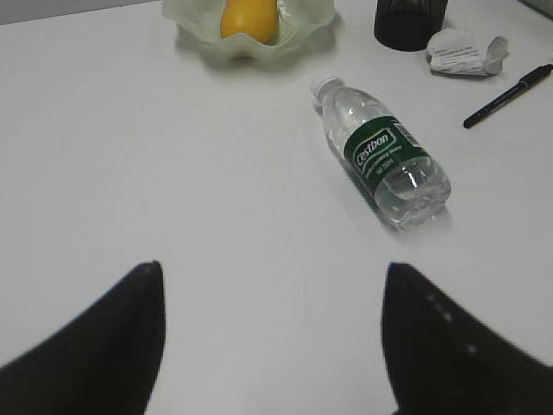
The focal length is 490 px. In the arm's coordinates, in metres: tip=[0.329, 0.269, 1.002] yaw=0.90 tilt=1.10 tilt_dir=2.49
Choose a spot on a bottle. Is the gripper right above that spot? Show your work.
Bottle: pixel (406, 183)
Going straight down, the gripper lands: below the image
Offset right in the image ≈ 0.105 m
Offset up in the image ≈ 0.198 m
Image right, in the arm's axes = (cos(yaw), sin(yaw)) = (cos(0.90), sin(0.90)) = (0.622, 0.783)
Image up, in the arm's axes = (-sin(yaw), cos(yaw)) = (-0.783, 0.622)
Move = offset right × image right + offset up × image up = 0.105 × (0.622, 0.783) + 0.198 × (-0.783, 0.622) = (-0.090, 0.205) m
Target = tip + move = (0.329, 0.269) + (-0.090, 0.205) = (0.239, 0.474) m
Length of the move = √((-0.090)² + 0.205²) = 0.224 m
Lined up (within 0.02 m)? 0.224 ≥ 0.02, so no
